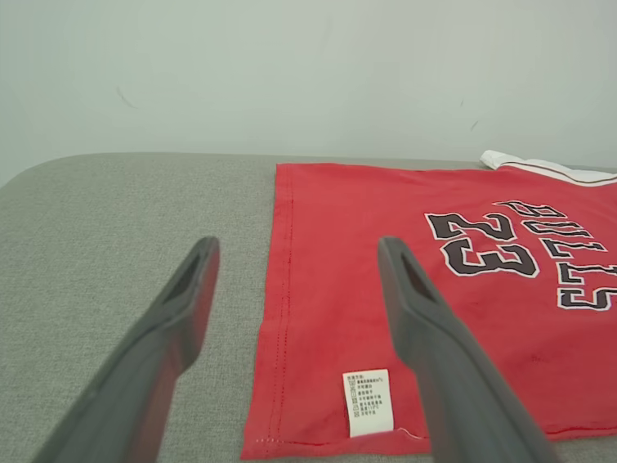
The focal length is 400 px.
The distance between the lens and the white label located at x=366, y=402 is twenty-one centimetres.
